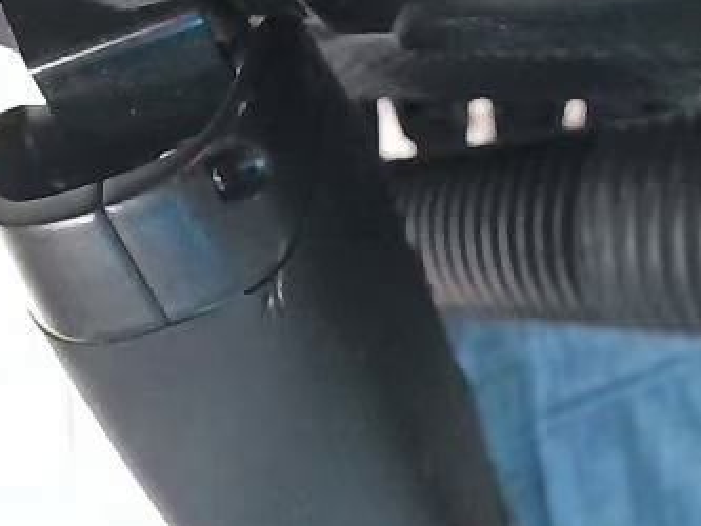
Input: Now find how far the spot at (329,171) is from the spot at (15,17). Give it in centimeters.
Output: 3.4 centimeters
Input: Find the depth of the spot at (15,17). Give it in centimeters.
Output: 7.1 centimeters
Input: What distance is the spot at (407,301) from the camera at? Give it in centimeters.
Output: 8.6 centimeters
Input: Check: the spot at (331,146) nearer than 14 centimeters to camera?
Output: yes
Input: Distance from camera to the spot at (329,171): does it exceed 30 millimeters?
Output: yes
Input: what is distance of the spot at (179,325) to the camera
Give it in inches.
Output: 2.9 inches
